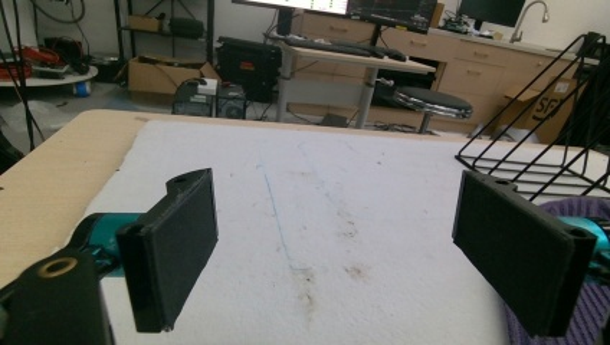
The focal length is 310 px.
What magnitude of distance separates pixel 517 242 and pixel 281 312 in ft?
0.439

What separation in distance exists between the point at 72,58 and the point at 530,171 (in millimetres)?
3118

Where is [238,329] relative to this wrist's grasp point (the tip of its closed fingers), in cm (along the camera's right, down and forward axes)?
(-4.4, 7.5, 4.8)

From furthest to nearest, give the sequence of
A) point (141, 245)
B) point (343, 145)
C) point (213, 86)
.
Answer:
point (213, 86), point (343, 145), point (141, 245)

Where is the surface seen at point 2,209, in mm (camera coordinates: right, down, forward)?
(-235, 29, 240)

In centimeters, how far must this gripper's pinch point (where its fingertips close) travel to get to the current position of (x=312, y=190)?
18.6

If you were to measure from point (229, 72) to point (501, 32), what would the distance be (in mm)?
2776

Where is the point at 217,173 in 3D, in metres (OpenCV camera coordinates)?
(-0.085, 0.001, 0.302)

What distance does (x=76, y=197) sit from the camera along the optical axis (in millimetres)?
266

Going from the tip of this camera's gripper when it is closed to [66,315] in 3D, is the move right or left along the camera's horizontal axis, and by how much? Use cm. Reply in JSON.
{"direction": "left", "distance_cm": 4.6}

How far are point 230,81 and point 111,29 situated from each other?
1.141 m

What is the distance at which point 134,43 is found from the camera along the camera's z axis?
2.849m

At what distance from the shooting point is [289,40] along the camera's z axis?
1542 mm

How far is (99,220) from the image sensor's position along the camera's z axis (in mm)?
78

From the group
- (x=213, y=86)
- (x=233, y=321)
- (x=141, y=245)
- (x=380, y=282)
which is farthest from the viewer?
(x=213, y=86)

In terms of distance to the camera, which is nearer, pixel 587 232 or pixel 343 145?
pixel 587 232

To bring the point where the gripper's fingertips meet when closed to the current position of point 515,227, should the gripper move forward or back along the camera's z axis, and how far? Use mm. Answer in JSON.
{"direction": "back", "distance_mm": 37}

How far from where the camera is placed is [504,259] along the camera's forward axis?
0.081m

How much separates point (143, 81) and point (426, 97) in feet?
6.612

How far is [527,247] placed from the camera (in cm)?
7.3

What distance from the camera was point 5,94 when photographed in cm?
208.6

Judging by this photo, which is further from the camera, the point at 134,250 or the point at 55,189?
the point at 55,189

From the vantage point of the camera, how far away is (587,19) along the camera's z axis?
3160 mm

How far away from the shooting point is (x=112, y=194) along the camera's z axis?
0.248m

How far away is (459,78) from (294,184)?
3.039 meters

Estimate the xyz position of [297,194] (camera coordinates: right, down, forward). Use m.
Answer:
(-0.008, 0.021, 0.288)

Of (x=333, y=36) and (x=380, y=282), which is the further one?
(x=333, y=36)
